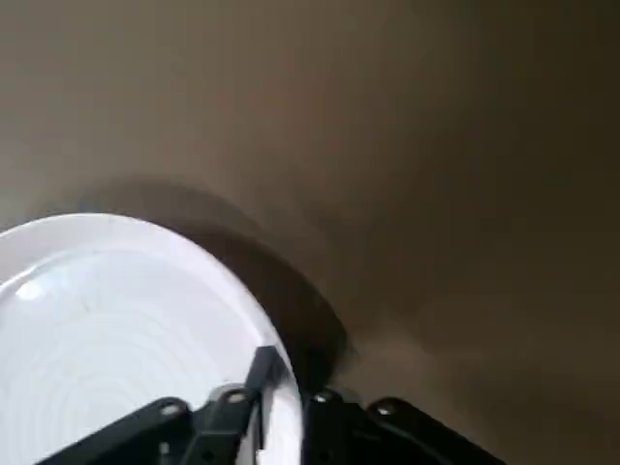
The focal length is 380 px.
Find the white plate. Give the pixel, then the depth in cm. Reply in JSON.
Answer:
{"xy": [127, 339], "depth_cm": 16.8}

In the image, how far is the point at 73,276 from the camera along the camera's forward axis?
17.0 centimetres

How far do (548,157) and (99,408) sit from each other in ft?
0.74

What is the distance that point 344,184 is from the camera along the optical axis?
163 mm

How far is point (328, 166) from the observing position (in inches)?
6.47

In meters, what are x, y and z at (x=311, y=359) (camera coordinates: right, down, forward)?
(0.000, 0.054, 0.160)

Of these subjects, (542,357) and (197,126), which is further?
(197,126)

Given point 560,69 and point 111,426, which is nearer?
point 111,426

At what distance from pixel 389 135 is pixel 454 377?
10.5 centimetres

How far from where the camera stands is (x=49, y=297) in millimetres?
172

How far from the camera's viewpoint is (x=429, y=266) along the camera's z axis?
15.7 cm

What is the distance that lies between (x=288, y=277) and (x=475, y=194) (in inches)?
3.42

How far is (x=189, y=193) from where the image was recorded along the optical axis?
0.17 meters

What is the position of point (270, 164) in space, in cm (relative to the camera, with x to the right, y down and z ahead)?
(-1.8, -3.1, 16.7)

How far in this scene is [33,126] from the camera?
18.0 cm

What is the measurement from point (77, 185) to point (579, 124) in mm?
224

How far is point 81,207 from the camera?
175mm
